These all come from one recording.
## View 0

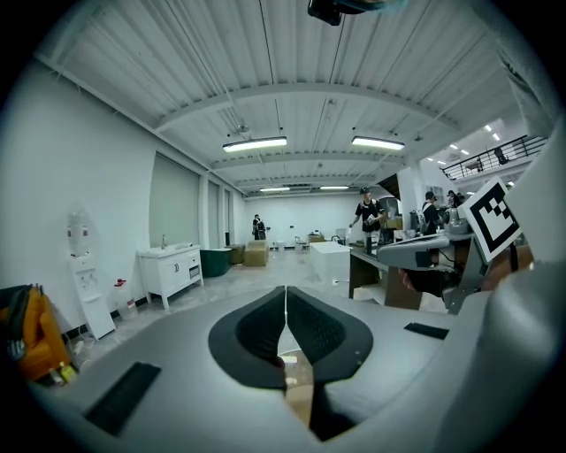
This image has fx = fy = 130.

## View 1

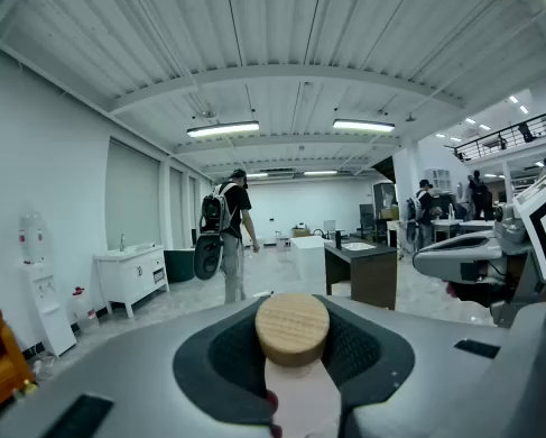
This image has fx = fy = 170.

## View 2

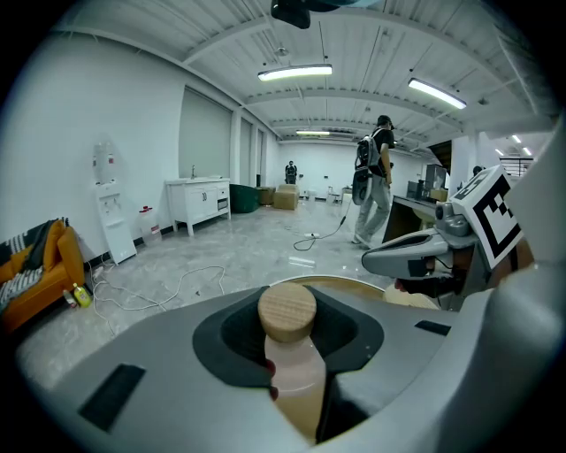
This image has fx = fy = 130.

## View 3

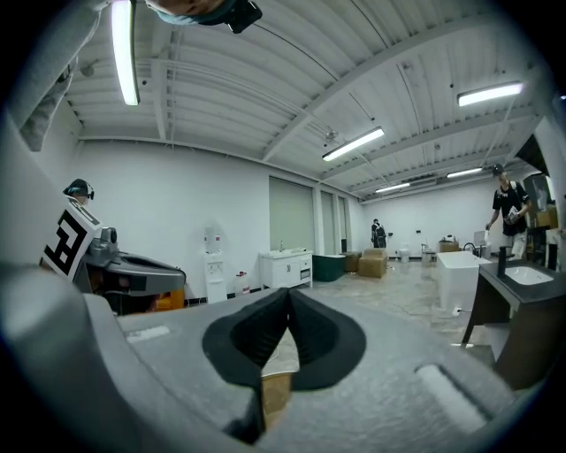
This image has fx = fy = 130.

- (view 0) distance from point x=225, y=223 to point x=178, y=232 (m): 2.32
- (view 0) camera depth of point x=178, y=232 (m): 2.55
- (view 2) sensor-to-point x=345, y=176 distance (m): 5.14
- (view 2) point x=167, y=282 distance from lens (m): 0.88
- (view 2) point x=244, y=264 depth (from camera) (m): 1.26
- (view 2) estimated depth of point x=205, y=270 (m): 1.11
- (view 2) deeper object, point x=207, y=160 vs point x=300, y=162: point x=300, y=162
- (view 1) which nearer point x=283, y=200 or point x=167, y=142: point x=167, y=142
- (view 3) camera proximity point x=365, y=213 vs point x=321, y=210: point x=321, y=210
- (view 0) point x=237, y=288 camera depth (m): 2.31
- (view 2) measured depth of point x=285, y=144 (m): 5.50
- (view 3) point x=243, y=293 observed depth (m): 2.12
